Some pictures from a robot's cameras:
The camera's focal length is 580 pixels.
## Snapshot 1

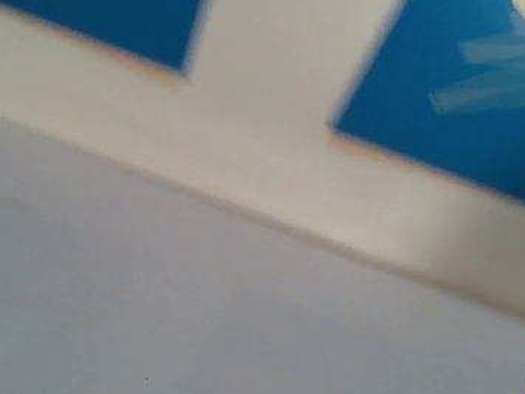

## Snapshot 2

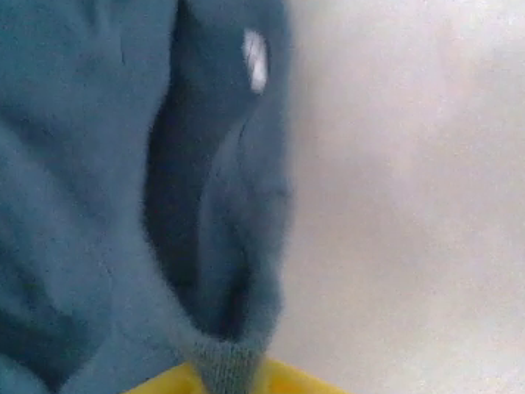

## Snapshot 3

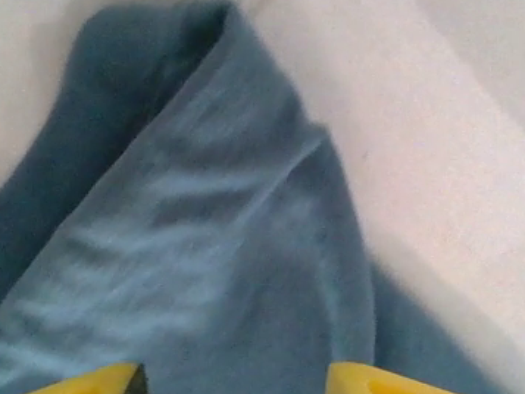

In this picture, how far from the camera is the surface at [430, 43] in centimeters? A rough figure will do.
~14 cm.
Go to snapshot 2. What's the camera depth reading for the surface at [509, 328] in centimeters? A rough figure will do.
~20 cm.
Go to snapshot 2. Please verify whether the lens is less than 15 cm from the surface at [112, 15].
No.
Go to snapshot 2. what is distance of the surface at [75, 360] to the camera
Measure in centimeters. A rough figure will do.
~20 cm.
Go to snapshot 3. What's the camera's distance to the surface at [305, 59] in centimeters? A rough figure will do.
~13 cm.
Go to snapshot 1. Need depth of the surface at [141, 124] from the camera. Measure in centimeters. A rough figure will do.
~51 cm.
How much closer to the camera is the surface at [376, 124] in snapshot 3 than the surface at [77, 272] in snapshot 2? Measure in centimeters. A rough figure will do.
6 cm.
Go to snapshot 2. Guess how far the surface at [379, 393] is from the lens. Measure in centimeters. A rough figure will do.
~20 cm.
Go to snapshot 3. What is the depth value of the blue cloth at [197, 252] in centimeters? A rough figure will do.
~13 cm.
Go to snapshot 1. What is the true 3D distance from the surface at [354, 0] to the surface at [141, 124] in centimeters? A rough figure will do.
~21 cm.
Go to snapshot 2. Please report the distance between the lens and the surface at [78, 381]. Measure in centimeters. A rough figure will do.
~20 cm.
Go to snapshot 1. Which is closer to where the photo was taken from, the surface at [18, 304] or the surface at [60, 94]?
The surface at [18, 304].
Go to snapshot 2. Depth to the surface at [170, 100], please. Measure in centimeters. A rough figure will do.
~21 cm.
